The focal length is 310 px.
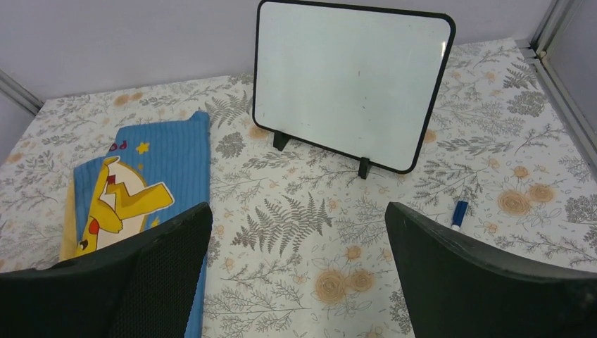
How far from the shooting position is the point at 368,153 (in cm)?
46.1

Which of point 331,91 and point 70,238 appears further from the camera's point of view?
point 70,238

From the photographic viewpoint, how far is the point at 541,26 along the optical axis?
1.900 feet

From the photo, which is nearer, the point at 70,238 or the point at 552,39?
the point at 70,238

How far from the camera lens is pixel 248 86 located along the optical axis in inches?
26.11

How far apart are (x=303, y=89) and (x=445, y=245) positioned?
42.3 centimetres

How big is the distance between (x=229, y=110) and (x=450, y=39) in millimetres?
426

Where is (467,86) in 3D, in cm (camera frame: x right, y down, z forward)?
(30.3, -15.7, 55.1)

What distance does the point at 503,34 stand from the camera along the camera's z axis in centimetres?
60.0

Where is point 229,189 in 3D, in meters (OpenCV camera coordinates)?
(-0.123, 0.028, 0.522)

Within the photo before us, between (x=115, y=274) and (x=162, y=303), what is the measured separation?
3.1cm

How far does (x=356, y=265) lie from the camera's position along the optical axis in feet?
1.358

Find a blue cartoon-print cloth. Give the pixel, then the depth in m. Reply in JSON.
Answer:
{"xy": [169, 155], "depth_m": 0.571}

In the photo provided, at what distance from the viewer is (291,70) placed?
48.4 cm

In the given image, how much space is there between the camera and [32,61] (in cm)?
68.7

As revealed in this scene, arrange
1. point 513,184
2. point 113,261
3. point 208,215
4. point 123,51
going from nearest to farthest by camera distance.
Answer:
point 113,261 → point 208,215 → point 513,184 → point 123,51

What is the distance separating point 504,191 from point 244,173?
405mm

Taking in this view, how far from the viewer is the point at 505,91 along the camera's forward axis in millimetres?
528
